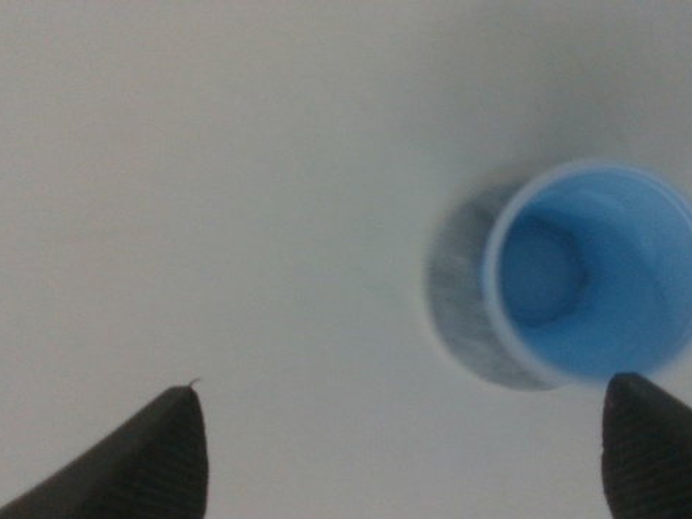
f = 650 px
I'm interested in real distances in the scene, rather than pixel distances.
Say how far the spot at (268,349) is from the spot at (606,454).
18.2 centimetres

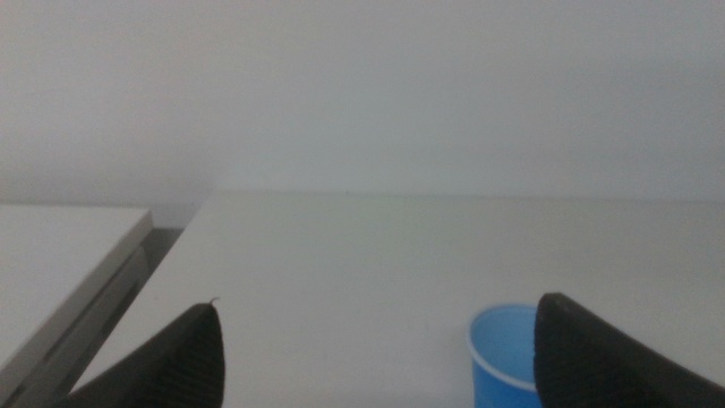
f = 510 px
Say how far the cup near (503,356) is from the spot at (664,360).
24.2 centimetres

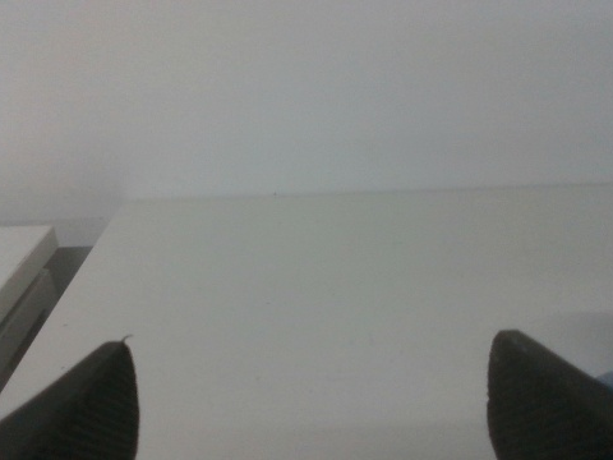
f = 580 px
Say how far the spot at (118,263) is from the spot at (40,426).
46.5 centimetres

